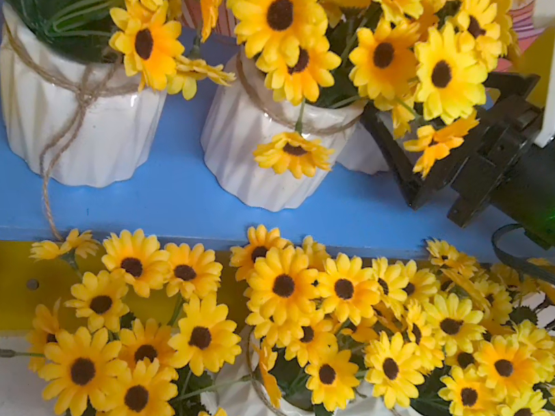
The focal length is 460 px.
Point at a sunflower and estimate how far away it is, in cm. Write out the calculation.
Location: (83, 365)
Opposite edges: (56, 341), (100, 392)
Span in pixels = sqrt((100 - 56)^2 + (392 - 341)^2) = 67 px
Actual span ≈ 2.9 cm
Depth = focal length * actual span / span in pixels = 460 * 2.9 / 67 = 19.9 cm
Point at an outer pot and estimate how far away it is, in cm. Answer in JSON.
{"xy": [105, 151], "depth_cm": 25.3}
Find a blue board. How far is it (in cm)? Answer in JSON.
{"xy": [170, 202], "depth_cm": 28.8}
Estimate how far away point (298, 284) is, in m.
0.240
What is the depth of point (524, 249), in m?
0.380
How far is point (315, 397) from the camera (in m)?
0.272
